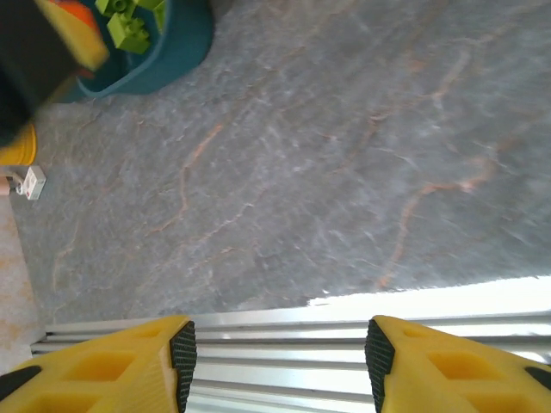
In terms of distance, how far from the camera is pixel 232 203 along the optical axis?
34.4cm

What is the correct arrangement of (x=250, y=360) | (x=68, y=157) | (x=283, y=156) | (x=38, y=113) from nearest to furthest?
(x=38, y=113), (x=283, y=156), (x=250, y=360), (x=68, y=157)

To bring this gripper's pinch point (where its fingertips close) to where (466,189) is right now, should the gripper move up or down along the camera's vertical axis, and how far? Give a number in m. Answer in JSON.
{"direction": "up", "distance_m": 0.045}

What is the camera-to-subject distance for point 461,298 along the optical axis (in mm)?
239

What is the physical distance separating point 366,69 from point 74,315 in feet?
1.958

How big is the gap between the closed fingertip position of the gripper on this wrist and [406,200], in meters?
0.188

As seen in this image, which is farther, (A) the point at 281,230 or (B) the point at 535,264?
(A) the point at 281,230

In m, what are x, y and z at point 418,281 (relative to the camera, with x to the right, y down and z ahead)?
(0.106, 0.059, 0.254)

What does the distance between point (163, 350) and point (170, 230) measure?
0.348 metres

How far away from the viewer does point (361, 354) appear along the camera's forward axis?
286 mm

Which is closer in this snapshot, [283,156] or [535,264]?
[535,264]

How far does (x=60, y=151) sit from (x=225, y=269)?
1.182 feet

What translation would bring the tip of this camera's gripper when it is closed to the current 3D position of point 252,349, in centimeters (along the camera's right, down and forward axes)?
(-2.8, 11.8, 25.9)

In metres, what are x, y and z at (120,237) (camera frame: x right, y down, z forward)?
(-0.219, 0.047, 0.462)

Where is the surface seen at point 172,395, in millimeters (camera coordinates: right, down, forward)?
(-24, 44, 76)

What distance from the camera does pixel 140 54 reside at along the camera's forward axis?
0.387 meters

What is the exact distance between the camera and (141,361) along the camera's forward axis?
2.56 inches

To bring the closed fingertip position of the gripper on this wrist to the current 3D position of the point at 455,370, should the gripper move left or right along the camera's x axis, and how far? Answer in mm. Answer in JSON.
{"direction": "right", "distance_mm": 37}

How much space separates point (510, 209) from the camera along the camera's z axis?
217mm

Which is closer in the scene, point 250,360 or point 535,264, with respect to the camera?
point 535,264

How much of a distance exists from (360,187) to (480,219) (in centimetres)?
8.7

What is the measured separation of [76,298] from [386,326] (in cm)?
61.2

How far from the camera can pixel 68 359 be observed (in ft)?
0.215

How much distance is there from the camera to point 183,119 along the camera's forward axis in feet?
1.201

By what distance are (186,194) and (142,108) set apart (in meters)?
0.121

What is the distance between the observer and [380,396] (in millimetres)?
82

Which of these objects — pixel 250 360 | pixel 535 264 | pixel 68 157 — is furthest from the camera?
pixel 68 157
